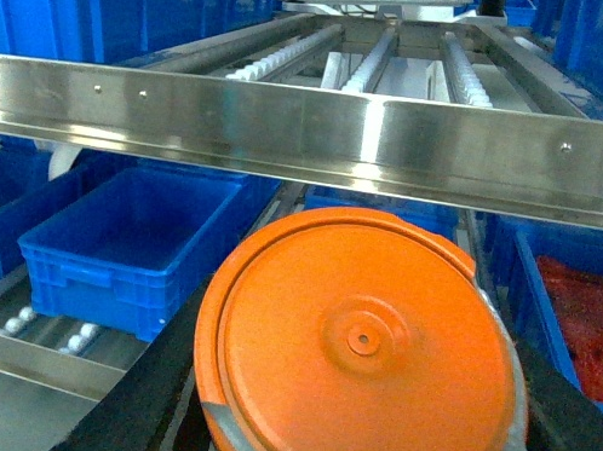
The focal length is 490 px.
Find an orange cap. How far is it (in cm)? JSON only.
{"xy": [349, 334], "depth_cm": 6.6}
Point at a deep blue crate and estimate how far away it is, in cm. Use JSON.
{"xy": [138, 218], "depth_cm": 134.6}
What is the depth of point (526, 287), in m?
0.924
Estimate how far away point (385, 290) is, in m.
0.069
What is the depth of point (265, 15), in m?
1.314
